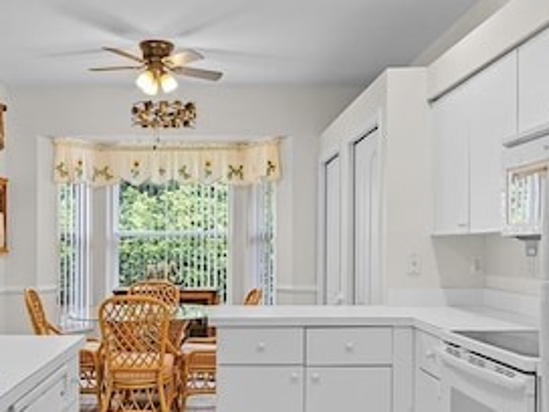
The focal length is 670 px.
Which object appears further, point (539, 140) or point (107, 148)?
point (107, 148)

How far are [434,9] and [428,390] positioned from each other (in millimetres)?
2272

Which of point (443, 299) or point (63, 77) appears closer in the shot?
point (443, 299)

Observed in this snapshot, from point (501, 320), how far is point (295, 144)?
3.22m

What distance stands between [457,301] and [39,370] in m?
2.57

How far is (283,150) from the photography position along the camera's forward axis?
6246 millimetres

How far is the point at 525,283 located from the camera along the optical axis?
3.32 meters

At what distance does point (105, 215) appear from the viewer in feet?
25.2

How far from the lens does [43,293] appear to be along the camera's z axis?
6005mm

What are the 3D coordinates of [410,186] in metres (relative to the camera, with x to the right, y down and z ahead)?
(0.77, -0.10, 3.82)

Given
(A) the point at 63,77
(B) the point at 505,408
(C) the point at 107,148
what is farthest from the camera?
(C) the point at 107,148

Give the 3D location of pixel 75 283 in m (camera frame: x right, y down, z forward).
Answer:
(-2.10, 0.83, 7.12)

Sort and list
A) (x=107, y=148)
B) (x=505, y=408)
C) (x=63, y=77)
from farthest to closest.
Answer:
(x=107, y=148) > (x=63, y=77) > (x=505, y=408)

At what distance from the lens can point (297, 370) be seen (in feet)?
10.8

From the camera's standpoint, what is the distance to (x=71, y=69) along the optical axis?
5.42 m

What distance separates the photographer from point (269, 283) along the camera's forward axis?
7.21 metres

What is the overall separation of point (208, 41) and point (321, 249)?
2188mm

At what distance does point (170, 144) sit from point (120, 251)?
5.00 feet

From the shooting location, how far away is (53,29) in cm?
440

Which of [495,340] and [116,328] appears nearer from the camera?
[495,340]

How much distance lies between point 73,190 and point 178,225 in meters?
1.32

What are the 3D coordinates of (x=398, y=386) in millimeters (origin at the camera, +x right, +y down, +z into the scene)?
(606, 884, 3256)

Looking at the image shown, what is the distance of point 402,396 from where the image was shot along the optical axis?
3.25m
